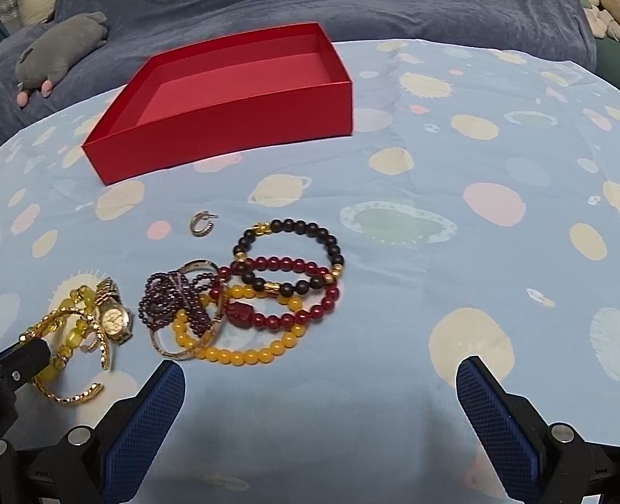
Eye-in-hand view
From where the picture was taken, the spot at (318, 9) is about 76.5 cm away.
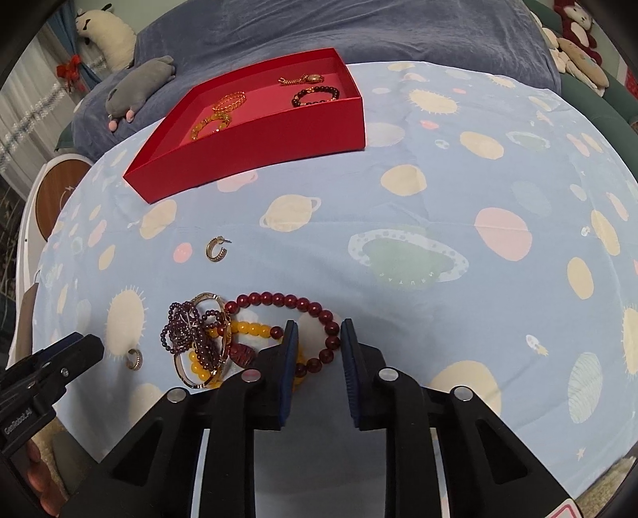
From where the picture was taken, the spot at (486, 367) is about 10.2 cm away.
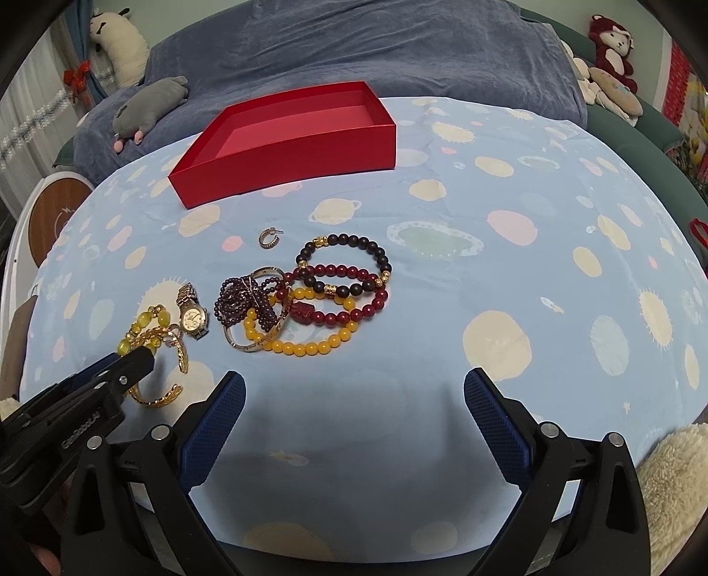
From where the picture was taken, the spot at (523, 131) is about 31.9 cm away.
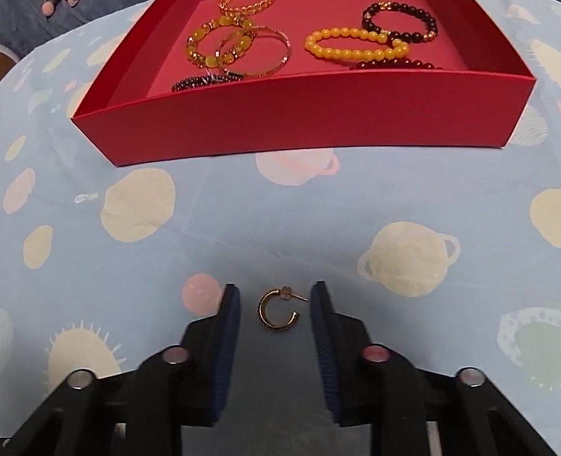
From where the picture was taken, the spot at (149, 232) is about 16.0 cm away.
